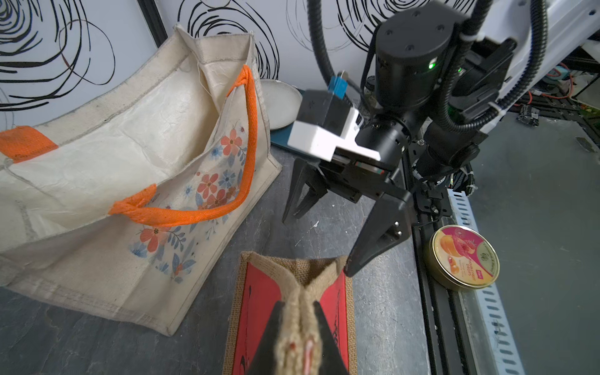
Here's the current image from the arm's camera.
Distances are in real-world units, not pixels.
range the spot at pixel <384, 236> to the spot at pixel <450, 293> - 25.8 centimetres
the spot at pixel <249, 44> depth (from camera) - 28.0 centimetres
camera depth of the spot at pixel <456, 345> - 31.7 centimetres
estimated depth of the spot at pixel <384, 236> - 21.1 centimetres
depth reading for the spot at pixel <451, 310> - 34.7 centimetres
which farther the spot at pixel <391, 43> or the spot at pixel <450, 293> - the spot at pixel <450, 293>
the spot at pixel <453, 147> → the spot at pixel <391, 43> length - 27.8 centimetres
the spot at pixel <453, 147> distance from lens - 36.6 centimetres
